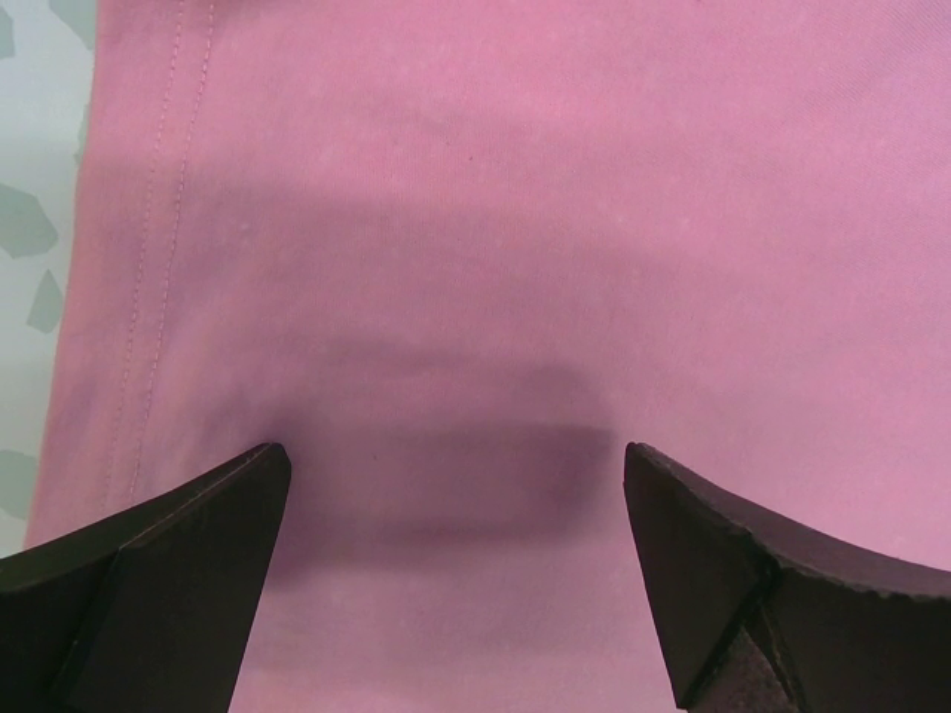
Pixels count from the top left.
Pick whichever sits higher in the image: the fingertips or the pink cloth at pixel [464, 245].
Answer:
The pink cloth at pixel [464, 245].
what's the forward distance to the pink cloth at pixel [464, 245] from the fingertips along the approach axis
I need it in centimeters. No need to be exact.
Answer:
4 centimeters.
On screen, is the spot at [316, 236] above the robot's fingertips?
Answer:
Yes.
